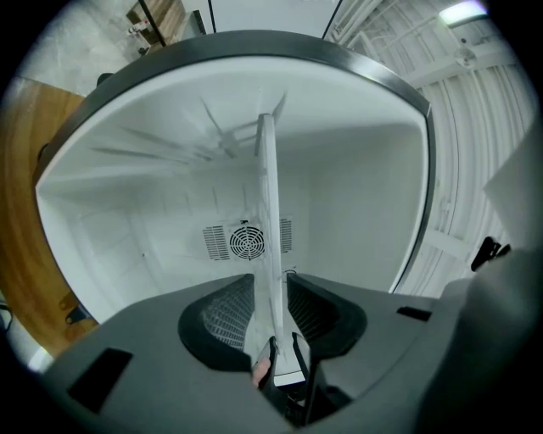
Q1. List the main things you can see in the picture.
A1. White bin, upright white panel, vents, gripper, wooden surface

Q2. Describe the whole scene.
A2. A fisheye view looks into a white bin-like container with a dark metallic rim, where a thin white panel stands upright between the gripper's dark fingers. A round vent with slotted vents on either side is on the container's inner surface. Outside it are a brown wooden surface on the left and a white ribbed wall or ceiling on the right.

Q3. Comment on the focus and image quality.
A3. Slightly soft, with strong fisheye distortion and dark corners

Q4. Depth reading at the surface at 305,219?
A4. 27.4 cm.

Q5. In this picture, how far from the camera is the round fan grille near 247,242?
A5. 26.8 cm.

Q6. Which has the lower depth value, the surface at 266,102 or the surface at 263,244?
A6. The surface at 266,102 is closest.

